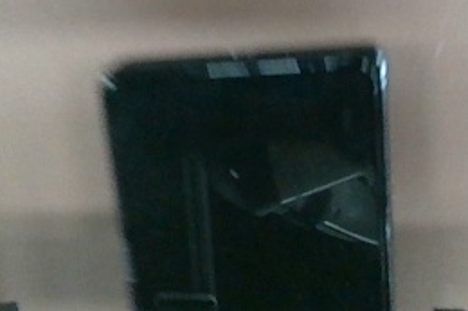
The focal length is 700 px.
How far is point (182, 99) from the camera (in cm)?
15.9
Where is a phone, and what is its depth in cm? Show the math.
Location: (249, 159)
Edges: (132, 281), (390, 272)
Apparent size = √((390 - 132)² + (281 - 272)²) = 258 px
Physical size ≈ 6.4 cm
Depth = focal length · physical size / apparent size = 700 · 6.4 / 258 = 17.4 cm
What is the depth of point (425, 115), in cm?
17.5
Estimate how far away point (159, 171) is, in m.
0.165
